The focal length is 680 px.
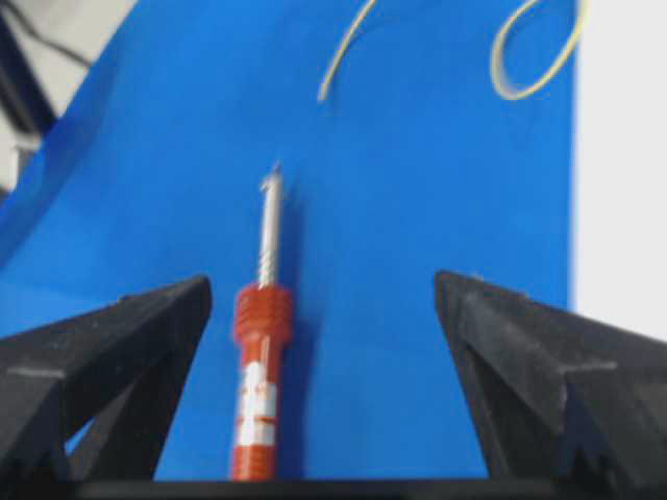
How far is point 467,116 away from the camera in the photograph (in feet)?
1.26

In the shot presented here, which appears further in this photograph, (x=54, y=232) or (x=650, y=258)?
(x=54, y=232)

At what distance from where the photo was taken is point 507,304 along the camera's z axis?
11.7cm

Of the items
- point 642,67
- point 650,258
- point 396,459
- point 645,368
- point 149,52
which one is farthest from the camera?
point 149,52

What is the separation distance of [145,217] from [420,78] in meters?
0.18

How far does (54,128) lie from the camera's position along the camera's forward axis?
1.218 feet

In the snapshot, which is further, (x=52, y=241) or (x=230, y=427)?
(x=52, y=241)

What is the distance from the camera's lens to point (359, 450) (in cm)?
27.2

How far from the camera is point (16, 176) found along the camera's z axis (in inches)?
14.11

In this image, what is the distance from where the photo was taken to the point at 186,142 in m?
0.39

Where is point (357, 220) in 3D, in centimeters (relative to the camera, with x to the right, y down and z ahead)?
(1.5, -2.0, 34.3)

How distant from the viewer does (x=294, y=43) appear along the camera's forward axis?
43.4 centimetres

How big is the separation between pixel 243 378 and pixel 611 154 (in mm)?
223

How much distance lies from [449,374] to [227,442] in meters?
0.10

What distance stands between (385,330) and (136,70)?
245 millimetres

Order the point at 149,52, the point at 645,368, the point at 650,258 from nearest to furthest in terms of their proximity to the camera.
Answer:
the point at 645,368, the point at 650,258, the point at 149,52

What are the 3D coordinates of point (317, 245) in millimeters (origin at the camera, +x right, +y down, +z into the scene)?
(-6, -7, 335)

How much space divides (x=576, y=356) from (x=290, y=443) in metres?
0.20

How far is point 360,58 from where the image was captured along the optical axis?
420 millimetres

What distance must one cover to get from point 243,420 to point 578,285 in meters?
0.16

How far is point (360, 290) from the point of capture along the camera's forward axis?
1.043 ft

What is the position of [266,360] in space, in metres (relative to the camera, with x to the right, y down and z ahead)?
(-0.026, 0.042, 0.278)

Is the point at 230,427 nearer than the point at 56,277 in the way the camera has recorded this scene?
Yes
